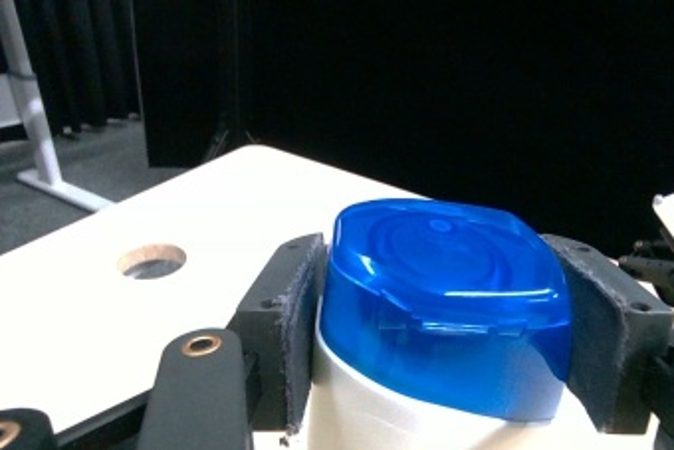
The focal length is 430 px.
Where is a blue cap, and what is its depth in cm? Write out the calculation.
Location: (445, 306)
Edge pixels: (325, 287), (570, 324)
Size in the image = sqrt((570 - 325)^2 + (324 - 287)^2) = 248 px
True size ≈ 4.6 cm
Depth = focal length * true size / size in the image = 430 * 4.6 / 248 = 8.0 cm
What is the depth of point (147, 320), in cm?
28.4
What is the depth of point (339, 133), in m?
1.295
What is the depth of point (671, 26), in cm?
86.4
